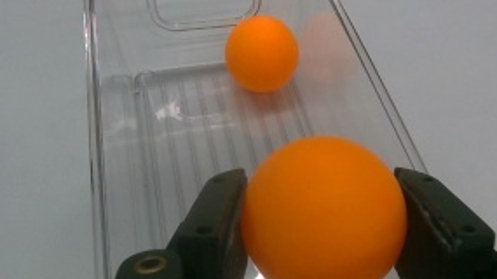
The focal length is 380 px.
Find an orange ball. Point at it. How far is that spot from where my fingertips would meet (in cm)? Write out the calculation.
Where the fingertips would meet: at (315, 201), depth ≈ 11.4 cm
Orange ball: at (325, 203), depth ≈ 7.7 cm
Ahead = object depth − fingertip depth = 7.7 − 11.4 = -3.7 cm
Right of the fingertips ≈ -0.1 cm
Down from the fingertips ≈ -0.2 cm
Straight-line distance = √(ahead² + right² + down²) = √((-3.7)² + (-0.1)² + (-0.2)²) = 3.7 cm
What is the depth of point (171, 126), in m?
0.21
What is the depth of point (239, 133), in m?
0.21
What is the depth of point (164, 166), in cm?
19.4
